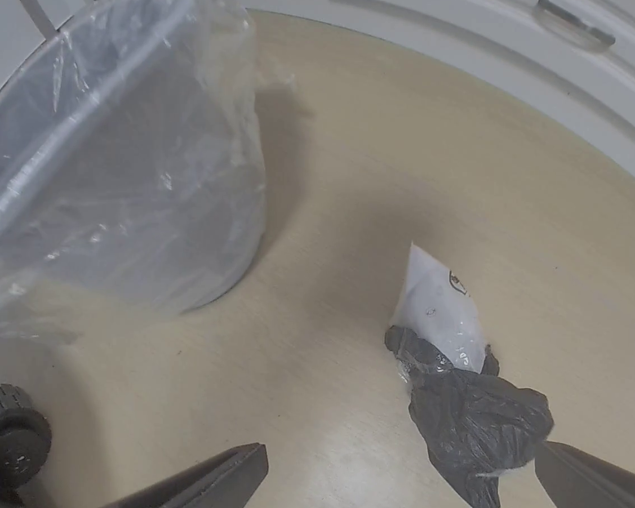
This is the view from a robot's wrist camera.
Q: Please tell me the depth of point (208, 349) as seen from the camera.
A: Depth: 30.6cm.
Q: Could you estimate how far point (604, 275) is from the camera?
A: Maybe 25.7cm.
Q: How far are point (447, 143) and point (604, 275) from each other?
A: The distance is about 27.8cm.
Q: So how much further back is point (336, 231) than point (437, 488), then?
A: Approximately 12.7cm.
Q: Camera-to-point (447, 143) range?
A: Roughly 36.5cm from the viewpoint.
Q: the depth at point (288, 289)?
A: The depth is 31.9cm.
